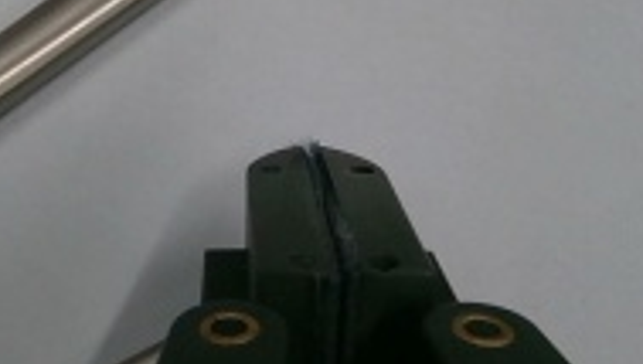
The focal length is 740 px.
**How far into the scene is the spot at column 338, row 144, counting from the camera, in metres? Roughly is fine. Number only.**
0.13

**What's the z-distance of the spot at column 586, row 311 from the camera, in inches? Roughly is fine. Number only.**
5

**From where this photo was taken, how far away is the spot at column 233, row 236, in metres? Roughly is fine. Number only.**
0.12

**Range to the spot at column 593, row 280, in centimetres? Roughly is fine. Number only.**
12

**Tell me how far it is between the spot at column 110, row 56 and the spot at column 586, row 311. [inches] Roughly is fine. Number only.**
4

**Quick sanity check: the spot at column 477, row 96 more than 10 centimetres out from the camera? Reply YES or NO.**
YES.

